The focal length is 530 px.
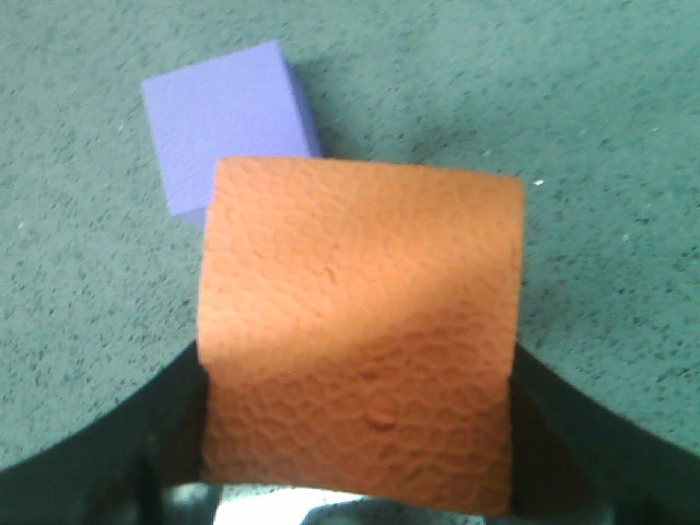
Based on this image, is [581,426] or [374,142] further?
[374,142]

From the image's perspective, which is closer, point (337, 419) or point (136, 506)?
point (136, 506)

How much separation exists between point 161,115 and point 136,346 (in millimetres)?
118

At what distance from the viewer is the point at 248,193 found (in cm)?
9.9

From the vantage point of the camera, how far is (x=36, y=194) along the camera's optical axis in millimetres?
292

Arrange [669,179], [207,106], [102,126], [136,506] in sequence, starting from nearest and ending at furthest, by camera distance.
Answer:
[136,506] < [207,106] < [669,179] < [102,126]

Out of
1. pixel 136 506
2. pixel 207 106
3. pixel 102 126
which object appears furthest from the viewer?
pixel 102 126

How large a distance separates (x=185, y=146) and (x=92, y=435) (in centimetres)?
16.1

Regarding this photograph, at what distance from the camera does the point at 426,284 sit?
0.313ft

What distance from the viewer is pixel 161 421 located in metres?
0.078

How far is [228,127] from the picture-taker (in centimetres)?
21.7

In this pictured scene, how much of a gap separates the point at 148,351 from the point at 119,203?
79 mm

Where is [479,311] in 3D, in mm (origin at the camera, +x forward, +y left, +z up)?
(95, -23, -13)

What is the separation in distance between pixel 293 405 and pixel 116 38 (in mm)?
279

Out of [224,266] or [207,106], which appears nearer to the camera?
[224,266]

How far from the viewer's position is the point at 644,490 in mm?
62

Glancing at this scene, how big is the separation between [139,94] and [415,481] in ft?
0.876

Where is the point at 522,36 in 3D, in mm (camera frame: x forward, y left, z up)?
(270, -86, 101)

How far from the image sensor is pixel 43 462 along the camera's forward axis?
0.068m

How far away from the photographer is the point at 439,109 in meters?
0.269

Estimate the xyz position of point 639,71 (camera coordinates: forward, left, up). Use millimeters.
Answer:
(259, -138, 80)

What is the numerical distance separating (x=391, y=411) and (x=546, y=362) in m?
0.173

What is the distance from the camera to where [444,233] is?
9.7cm
